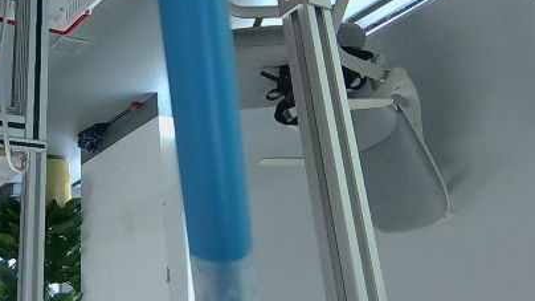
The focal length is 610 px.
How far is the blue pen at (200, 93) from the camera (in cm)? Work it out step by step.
True span ~ 1.2 cm
Endpoints: (171, 96), (235, 90)
Span in the image = sqrt((235 - 171)**2 + (96 - 90)**2) = 64 px
Distance from the camera = focal length * true span / span in the image = 610 * 1.2 / 64 = 11.4 cm
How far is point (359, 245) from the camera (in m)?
0.463
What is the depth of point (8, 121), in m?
1.010
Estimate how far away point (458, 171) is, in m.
1.717
